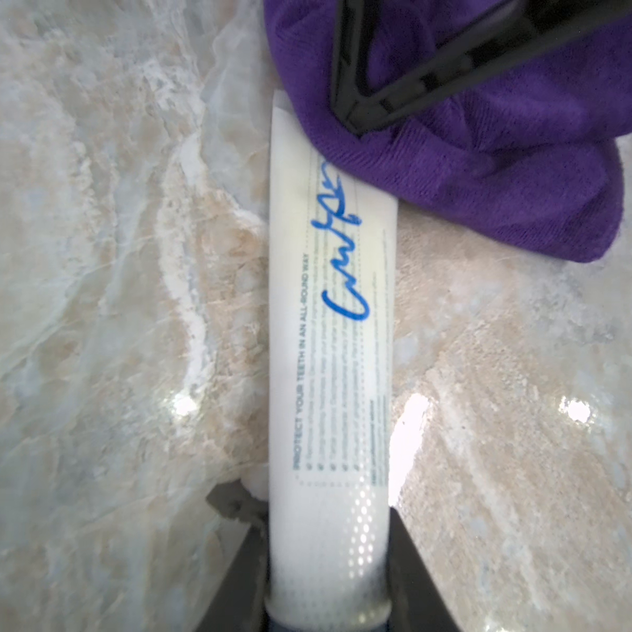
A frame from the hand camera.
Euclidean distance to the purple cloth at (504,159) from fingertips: 13.1cm
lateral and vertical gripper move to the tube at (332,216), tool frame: right by 0.1cm and up by 6.3cm
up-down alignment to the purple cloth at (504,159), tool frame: up by 7.7cm
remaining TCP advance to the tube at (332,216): 5.7cm
